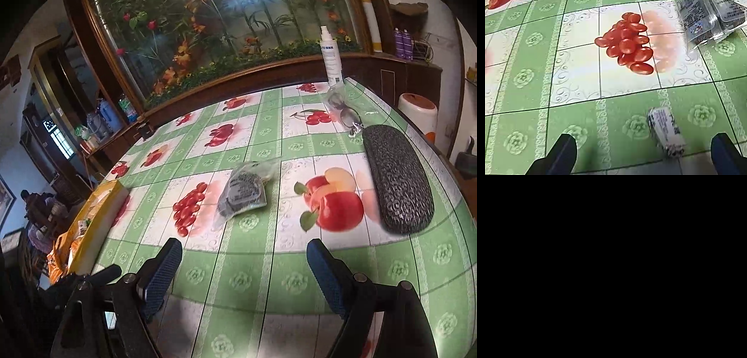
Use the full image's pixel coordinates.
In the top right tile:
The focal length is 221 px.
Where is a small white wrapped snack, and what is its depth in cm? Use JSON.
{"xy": [665, 131], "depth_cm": 13.1}
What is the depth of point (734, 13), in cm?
18.4
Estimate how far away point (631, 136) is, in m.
0.153
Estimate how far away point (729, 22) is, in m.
0.185
